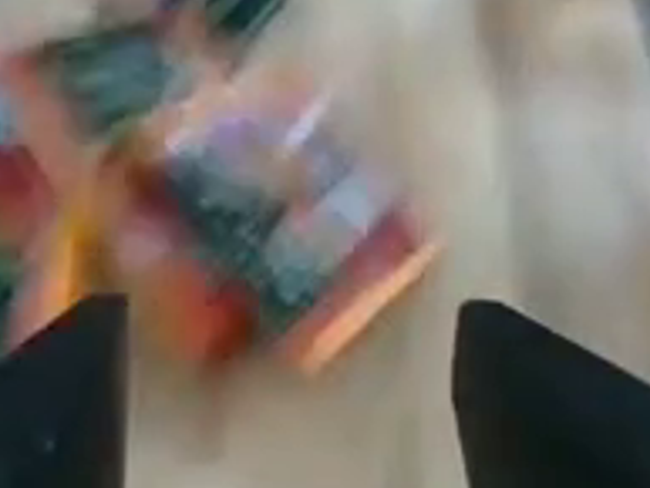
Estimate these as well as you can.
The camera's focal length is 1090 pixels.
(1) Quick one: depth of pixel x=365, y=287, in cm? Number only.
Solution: 25.3
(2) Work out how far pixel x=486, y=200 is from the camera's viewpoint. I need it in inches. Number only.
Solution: 12.2
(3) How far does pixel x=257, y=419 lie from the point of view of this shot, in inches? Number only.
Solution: 8.8
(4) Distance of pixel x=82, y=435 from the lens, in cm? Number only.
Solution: 7.9
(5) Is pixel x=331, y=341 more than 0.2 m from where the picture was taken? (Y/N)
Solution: Y.
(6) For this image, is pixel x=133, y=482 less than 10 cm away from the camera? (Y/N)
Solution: N.
